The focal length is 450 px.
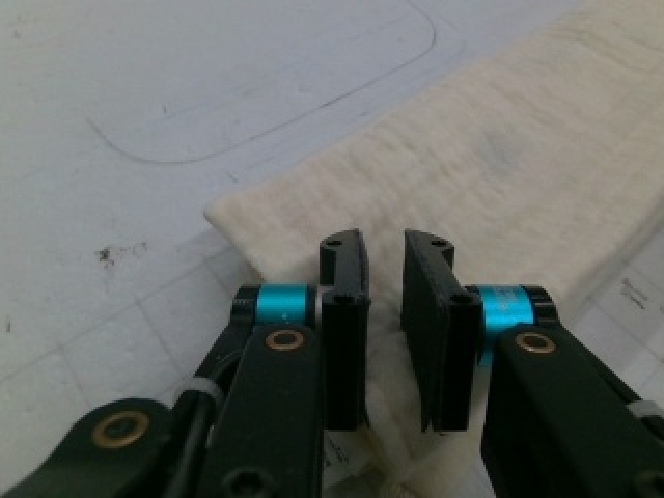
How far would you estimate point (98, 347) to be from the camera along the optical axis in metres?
0.109

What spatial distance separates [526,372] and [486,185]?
0.275ft

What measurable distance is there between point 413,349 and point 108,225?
0.302 ft

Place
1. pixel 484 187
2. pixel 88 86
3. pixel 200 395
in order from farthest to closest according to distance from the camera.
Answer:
pixel 88 86
pixel 484 187
pixel 200 395

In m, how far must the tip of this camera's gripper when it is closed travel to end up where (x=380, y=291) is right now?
0.011

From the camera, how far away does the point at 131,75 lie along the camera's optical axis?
0.164 m

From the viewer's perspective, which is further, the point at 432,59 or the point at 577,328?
the point at 432,59

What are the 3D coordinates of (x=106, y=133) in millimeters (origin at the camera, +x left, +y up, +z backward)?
(73, 38, -147)

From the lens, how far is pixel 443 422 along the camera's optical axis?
0.079m

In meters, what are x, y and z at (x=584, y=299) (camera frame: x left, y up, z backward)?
(-0.071, -0.014, -0.125)

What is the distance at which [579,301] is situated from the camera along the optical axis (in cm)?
12.3

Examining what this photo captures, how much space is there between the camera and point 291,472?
0.155ft

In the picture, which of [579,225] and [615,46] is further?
[615,46]

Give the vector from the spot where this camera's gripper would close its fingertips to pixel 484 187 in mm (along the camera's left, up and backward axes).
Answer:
(-35, 26, -22)

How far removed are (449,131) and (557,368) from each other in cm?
10.7

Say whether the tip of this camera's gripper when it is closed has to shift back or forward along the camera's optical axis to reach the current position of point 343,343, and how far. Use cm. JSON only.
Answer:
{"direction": "back", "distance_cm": 3.8}

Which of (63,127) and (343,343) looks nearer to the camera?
(343,343)

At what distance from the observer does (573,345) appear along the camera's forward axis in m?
0.069

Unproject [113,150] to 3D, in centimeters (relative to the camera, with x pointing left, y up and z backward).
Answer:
(6.9, 3.1, -14.3)

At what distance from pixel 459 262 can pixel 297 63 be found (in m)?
0.108

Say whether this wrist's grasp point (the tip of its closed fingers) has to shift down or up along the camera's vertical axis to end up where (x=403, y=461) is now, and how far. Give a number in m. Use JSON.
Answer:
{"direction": "down", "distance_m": 0.032}

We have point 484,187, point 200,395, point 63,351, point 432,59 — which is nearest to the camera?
point 200,395

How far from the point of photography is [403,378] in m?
0.091

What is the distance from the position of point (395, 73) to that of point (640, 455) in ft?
0.513

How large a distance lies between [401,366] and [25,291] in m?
0.096

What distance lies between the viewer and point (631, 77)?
0.179 m

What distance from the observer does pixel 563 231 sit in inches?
4.87
